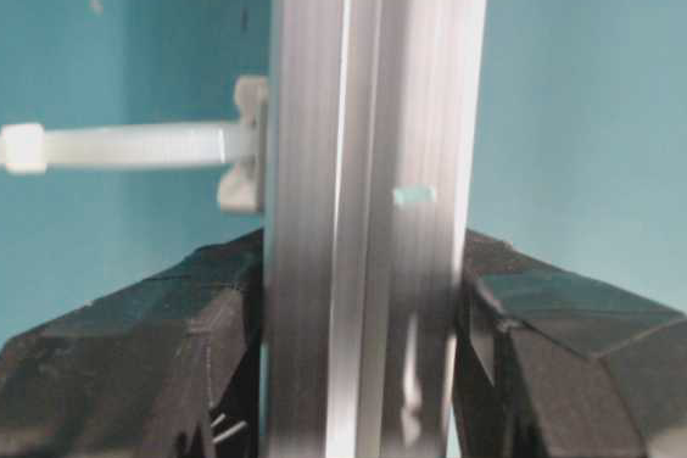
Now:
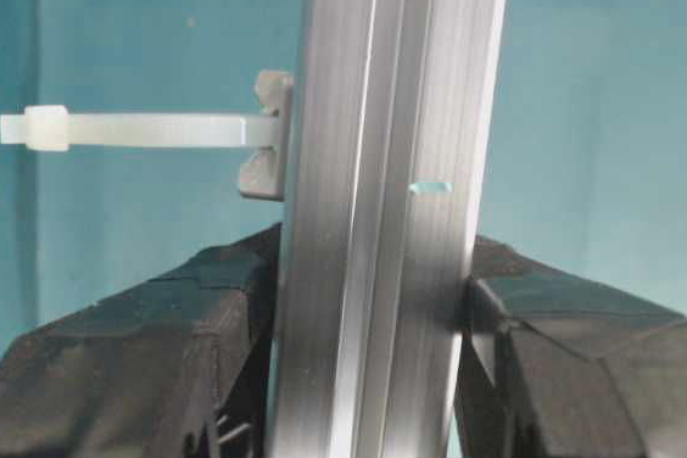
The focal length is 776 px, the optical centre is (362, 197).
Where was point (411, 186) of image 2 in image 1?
moved
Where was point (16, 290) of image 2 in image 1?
out of view
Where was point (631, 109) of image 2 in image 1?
out of view
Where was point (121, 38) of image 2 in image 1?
out of view
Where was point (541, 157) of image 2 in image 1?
[675, 198]
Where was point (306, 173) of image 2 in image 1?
moved
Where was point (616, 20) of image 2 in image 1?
out of view
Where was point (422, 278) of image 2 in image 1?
moved
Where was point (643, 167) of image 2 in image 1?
out of view
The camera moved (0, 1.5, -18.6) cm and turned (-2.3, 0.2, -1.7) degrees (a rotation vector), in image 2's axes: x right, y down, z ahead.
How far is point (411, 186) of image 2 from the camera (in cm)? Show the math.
Same point in image 1: it moved, so can't triangulate
Depth by eye ≈ 11.5 cm
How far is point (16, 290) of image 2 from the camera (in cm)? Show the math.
Same point in image 1: out of view, so can't triangulate
Depth by eye ≈ 41.3 cm
